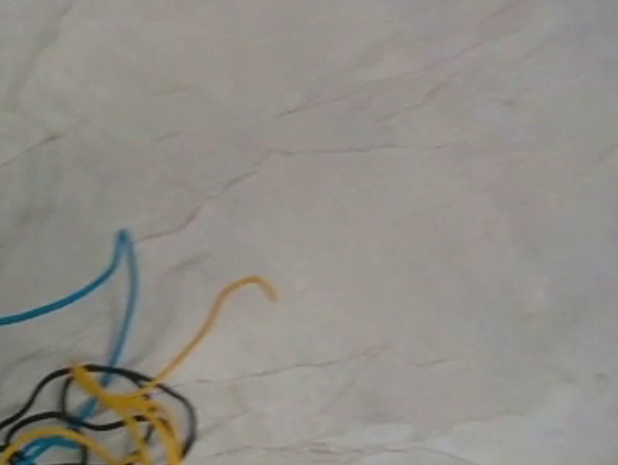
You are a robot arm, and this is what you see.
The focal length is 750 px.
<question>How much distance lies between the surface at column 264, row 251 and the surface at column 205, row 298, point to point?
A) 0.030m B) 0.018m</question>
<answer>A) 0.030m</answer>
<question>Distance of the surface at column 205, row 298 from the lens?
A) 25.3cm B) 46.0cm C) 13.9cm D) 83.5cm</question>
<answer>A) 25.3cm</answer>
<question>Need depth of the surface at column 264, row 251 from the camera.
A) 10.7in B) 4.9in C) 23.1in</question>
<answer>A) 10.7in</answer>
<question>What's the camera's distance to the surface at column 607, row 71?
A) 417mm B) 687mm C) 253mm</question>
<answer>A) 417mm</answer>
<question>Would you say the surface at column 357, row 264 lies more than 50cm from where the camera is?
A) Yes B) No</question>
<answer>B) No</answer>
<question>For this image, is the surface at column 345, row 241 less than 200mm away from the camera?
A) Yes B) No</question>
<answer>B) No</answer>
